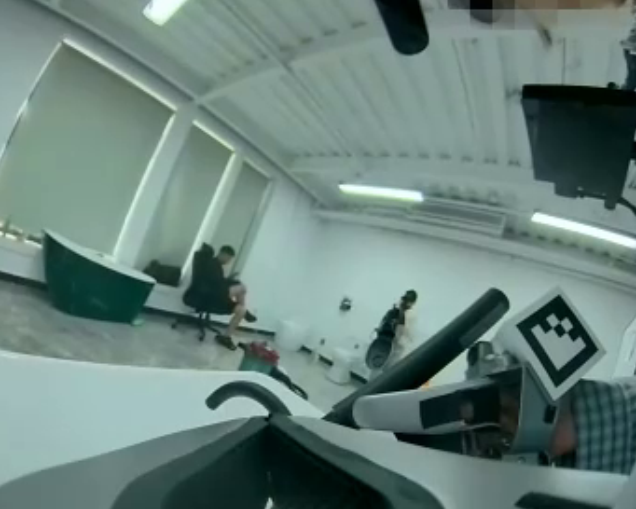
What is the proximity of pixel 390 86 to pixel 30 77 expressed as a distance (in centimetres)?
366.5

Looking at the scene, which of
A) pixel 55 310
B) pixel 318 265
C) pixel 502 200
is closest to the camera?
pixel 55 310

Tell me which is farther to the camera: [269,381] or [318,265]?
[318,265]

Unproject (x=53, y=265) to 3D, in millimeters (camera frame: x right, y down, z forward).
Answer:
(-2399, 65, 1872)

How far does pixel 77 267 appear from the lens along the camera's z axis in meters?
1.972

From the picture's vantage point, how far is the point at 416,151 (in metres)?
3.336

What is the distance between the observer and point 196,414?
96.0 cm

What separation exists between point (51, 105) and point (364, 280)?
508.7 cm

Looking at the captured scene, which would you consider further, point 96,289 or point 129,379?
point 96,289

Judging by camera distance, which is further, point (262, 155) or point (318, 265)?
point (318, 265)

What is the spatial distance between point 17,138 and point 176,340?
288.3 centimetres

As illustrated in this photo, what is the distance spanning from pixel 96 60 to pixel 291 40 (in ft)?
7.469

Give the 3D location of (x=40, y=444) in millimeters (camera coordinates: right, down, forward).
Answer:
(-781, 558, 458)

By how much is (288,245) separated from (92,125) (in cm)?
357.8

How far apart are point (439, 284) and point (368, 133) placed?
97.81 inches

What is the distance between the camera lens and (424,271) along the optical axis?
447.4cm

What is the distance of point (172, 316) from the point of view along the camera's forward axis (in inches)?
141.30

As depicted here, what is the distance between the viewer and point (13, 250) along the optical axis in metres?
1.871

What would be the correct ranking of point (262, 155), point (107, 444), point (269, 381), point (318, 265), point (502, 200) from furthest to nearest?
point (318, 265) > point (262, 155) > point (502, 200) > point (269, 381) > point (107, 444)

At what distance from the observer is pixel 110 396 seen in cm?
68.3

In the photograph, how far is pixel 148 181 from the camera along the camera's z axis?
120.76 inches

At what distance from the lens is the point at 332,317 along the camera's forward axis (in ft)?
16.382

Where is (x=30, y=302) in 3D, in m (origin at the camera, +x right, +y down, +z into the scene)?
(-2.655, 0.424, 1.763)
